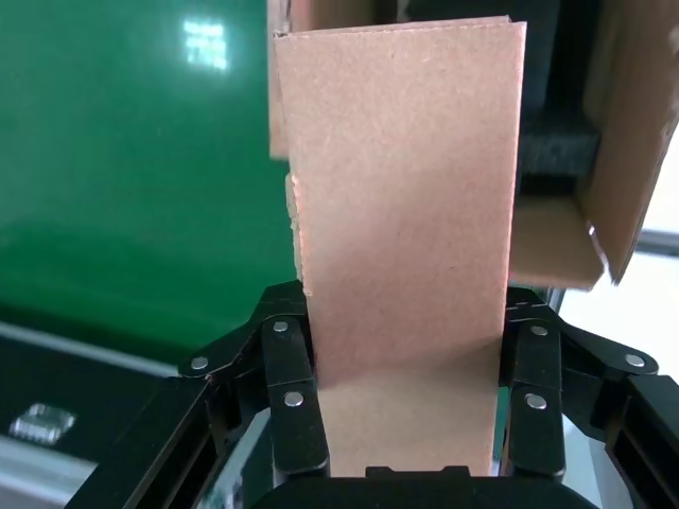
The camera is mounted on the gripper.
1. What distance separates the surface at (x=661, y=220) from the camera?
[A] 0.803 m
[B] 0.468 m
B
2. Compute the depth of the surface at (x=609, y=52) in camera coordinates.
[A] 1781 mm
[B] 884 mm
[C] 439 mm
C
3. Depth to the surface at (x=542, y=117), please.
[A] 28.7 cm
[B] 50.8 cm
B
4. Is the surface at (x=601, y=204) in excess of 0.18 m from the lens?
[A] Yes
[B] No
A
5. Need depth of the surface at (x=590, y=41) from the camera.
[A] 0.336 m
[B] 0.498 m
B
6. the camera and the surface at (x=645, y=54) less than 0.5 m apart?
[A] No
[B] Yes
B
